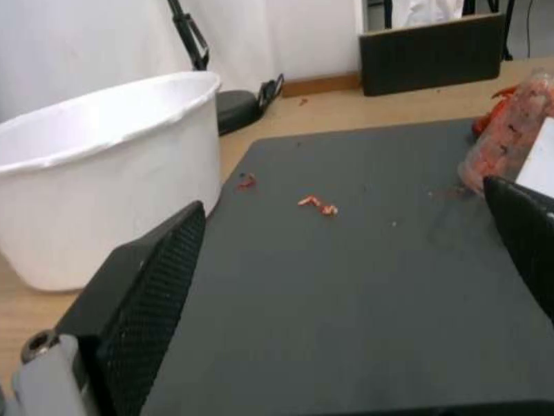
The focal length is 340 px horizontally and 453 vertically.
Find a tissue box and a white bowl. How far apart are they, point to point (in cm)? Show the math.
Tissue box: pixel (460, 50), depth ≈ 54.4 cm
White bowl: pixel (87, 171), depth ≈ 23.1 cm
Difference across the image ≈ 42.1 cm
Depth difference = 54.4 − 23.1 = 31.3 cm
Total distance = √(difference across the image² + depth difference²) = √(42.1² + 31.3²) = 52.5 cm
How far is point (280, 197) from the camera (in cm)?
34.3
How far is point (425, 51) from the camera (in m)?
0.546
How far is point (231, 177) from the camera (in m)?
0.398
